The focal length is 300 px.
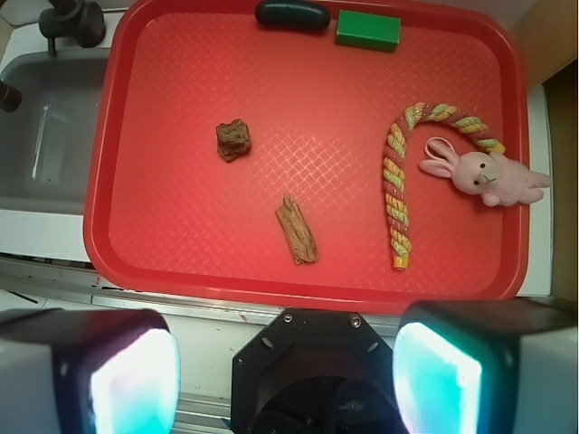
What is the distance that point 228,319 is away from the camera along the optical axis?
28.9 cm

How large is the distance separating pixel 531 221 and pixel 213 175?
33.6 cm

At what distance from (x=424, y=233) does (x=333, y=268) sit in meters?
0.097

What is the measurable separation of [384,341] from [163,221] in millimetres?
242

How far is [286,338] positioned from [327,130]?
0.674 ft

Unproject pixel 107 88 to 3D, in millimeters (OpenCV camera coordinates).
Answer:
(-173, -137, 296)

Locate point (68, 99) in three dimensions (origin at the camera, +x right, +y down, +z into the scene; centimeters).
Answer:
(-24.1, -14.3, 33.0)

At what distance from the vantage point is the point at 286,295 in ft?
0.914

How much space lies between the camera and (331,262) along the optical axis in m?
0.291

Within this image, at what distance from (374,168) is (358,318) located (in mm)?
147

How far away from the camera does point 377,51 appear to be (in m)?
0.305

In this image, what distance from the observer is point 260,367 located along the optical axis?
0.870 ft

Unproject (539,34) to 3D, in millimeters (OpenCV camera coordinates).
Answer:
(269, -190, 262)

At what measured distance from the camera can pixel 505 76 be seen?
0.298m

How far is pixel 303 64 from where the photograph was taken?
1.001 ft

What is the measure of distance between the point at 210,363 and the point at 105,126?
258 mm

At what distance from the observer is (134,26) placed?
30.4 cm

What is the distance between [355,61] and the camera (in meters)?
0.305
